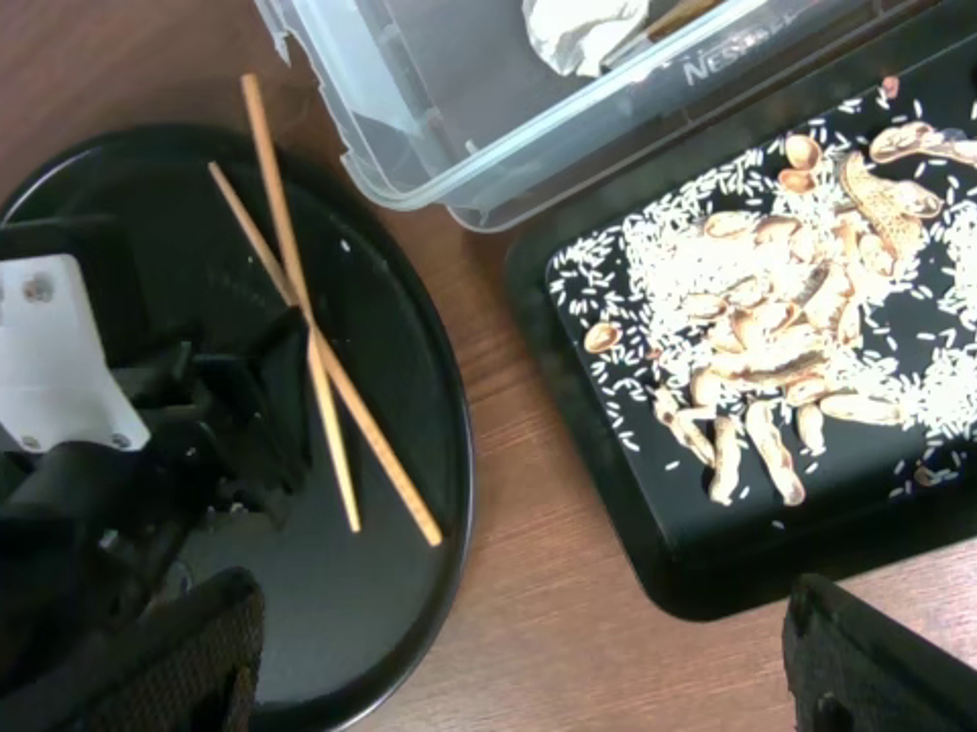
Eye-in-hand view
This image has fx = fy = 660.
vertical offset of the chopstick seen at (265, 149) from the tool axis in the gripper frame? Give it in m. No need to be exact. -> The up/down move of the end effector in its own frame that lines it up with the chopstick seen at (265, 149) is 0.03 m up.
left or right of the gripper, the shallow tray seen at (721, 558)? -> Right, no doubt.
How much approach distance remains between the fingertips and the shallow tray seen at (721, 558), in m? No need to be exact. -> 0.18 m ahead.
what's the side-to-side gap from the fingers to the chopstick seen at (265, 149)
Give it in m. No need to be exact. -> 0.13 m to the left or so.
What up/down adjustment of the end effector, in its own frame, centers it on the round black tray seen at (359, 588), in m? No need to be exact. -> The up/down move of the end effector in its own frame that lines it up with the round black tray seen at (359, 588) is 0.20 m down.
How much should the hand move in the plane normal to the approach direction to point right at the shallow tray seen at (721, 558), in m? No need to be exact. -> Aligning the claw with the shallow tray seen at (721, 558) in the gripper's own frame takes 0.09 m to the right and 0.14 m down.
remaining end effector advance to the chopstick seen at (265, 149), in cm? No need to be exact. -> Approximately 28 cm.
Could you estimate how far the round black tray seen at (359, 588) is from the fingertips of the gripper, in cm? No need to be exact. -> Around 30 cm to the round black tray seen at (359, 588).
